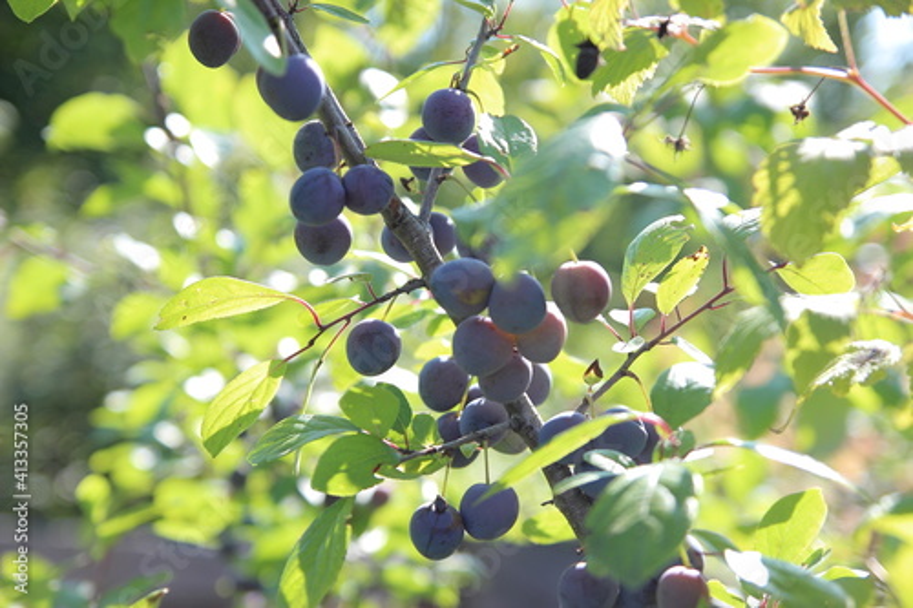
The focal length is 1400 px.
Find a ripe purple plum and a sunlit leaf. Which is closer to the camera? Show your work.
Ripe purple plum: pixel (293, 88), depth ≈ 53.3 cm
Sunlit leaf: pixel (218, 302), depth ≈ 58.7 cm
Compare the depths: 53.3 < 58.7
Closer to the camera: ripe purple plum
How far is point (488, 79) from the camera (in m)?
0.647
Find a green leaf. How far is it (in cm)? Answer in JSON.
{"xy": [550, 205], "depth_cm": 40.3}
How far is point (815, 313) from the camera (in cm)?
47.0
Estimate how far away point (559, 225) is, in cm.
39.7
